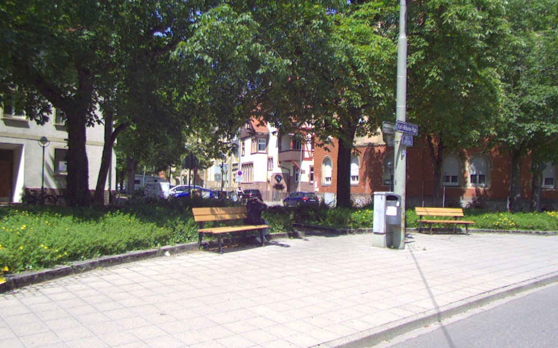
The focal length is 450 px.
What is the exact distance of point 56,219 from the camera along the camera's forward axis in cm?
754

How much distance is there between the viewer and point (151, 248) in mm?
7775

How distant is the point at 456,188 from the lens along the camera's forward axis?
37.4 m

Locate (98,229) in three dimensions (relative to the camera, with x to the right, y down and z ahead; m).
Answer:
(-3.11, 0.92, 7.39)

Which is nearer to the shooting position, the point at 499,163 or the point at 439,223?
the point at 439,223

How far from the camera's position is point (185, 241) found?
8716 mm

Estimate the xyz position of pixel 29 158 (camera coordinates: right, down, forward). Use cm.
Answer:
(-1475, -90, 2503)

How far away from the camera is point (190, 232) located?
9.01 m

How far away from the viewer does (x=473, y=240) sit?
13653mm

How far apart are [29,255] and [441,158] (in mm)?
32434

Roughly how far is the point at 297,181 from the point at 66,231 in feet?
167

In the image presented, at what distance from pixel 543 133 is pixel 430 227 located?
8.49 metres

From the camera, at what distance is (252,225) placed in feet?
30.9

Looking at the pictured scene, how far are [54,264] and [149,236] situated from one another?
92.3 inches

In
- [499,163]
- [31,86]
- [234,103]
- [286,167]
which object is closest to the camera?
[31,86]

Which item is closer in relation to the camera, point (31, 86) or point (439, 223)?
point (31, 86)

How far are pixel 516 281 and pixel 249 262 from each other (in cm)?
443

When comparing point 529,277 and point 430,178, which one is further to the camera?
point 430,178

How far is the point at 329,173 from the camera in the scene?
43.5m

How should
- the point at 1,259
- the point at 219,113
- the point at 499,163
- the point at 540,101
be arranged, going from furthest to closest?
the point at 499,163 > the point at 540,101 > the point at 219,113 > the point at 1,259

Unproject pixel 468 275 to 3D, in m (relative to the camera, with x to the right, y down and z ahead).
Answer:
(3.23, 1.70, 8.08)

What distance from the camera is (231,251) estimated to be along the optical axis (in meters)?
8.69

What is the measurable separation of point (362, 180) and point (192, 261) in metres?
31.5
